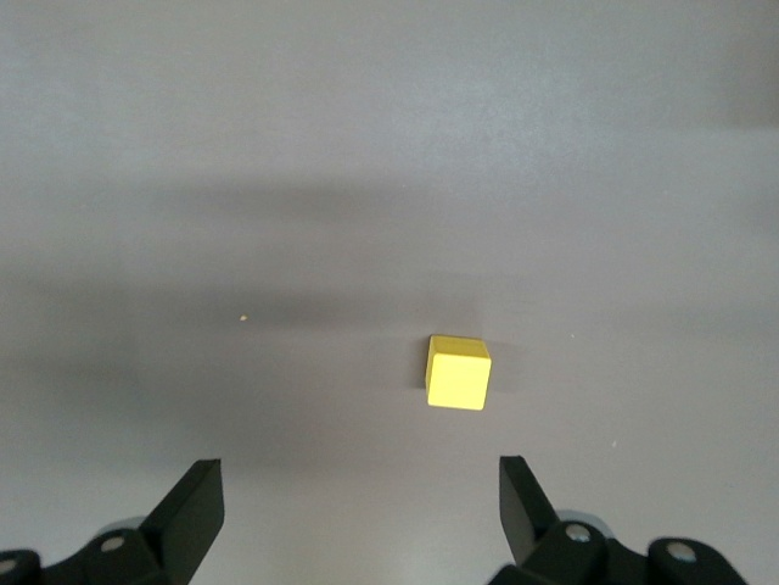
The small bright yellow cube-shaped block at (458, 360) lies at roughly 40.8 cm from the camera.
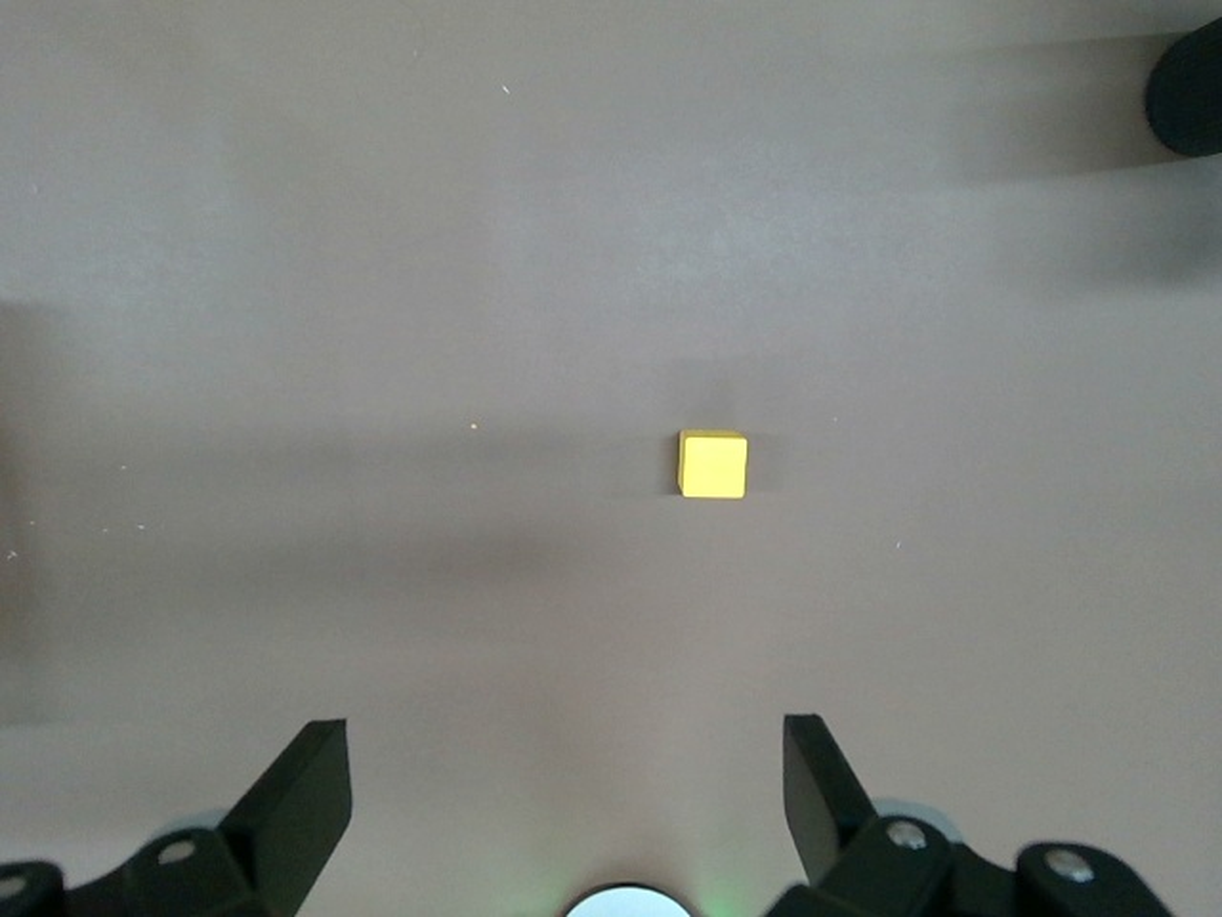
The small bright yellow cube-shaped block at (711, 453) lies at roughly 59.7 cm from the camera.
